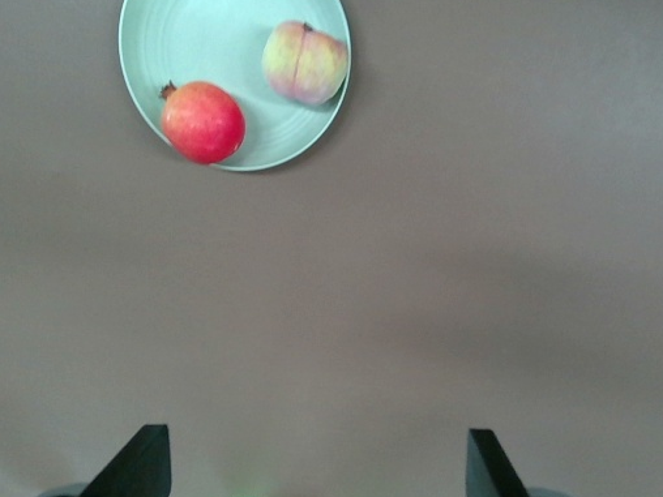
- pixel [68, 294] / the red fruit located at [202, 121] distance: 28.6 cm.
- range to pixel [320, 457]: 66.2 cm.
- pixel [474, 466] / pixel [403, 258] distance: 44.7 cm.
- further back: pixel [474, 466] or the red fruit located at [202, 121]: The red fruit located at [202, 121].
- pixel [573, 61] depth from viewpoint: 50.8 cm.
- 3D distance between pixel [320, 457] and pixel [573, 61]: 55.9 cm.
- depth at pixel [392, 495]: 67.6 cm.
